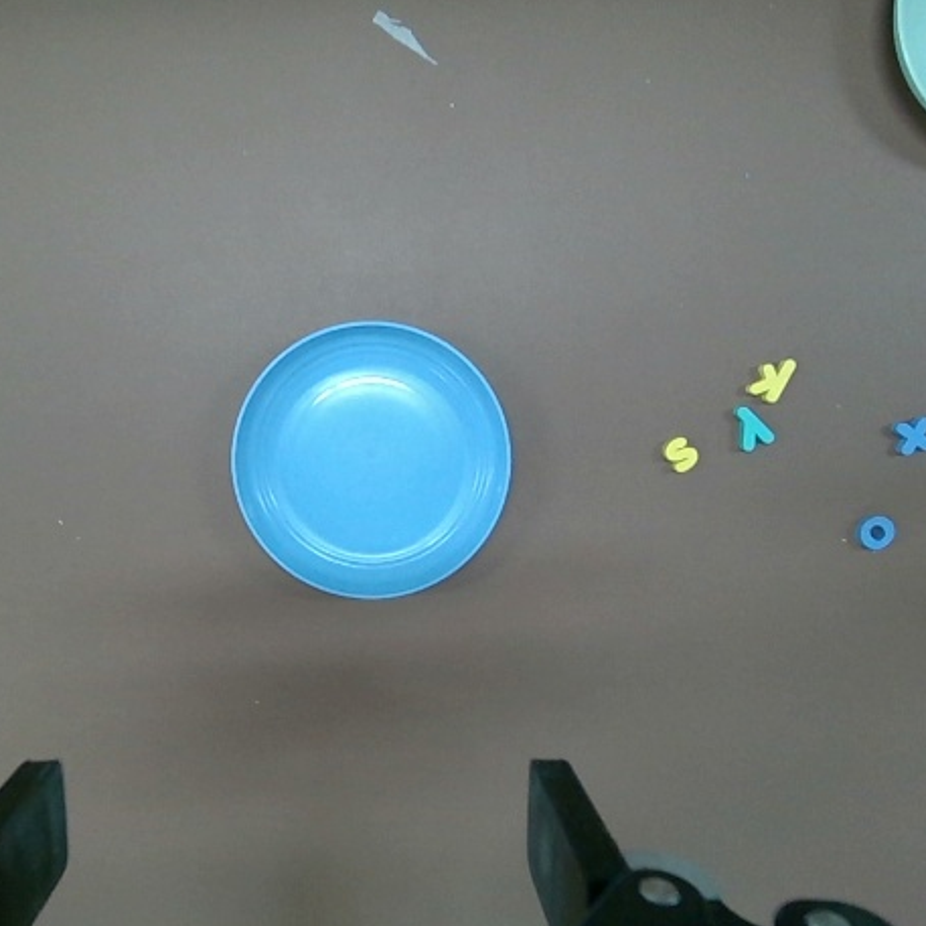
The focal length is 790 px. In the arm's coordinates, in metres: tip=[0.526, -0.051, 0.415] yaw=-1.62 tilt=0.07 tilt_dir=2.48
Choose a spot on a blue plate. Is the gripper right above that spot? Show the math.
Blue plate: at (369, 458)
Spot straight below the gripper: (357, 485)
Gap right in the image: about 0.009 m
Gap up in the image: about 0.019 m
Image right, in the arm's axes = (cos(yaw), sin(yaw)) = (cos(-1.62), sin(-1.62)) = (-0.049, -0.999)
Image up, in the arm's axes = (-sin(yaw), cos(yaw)) = (0.999, -0.049)
Move = gap right * image right + gap up * image up = 0.009 * (-0.049, -0.999) + 0.019 * (0.999, -0.049) = (0.019, -0.010) m
Target = tip + move = (0.526, -0.051) + (0.019, -0.010) = (0.545, -0.061) m
Length of the move = sqrt(0.019^2 + (-0.010)^2) = 0.021 m
Lined up (within 0.02 m)? 0.021 >= 0.02, so no
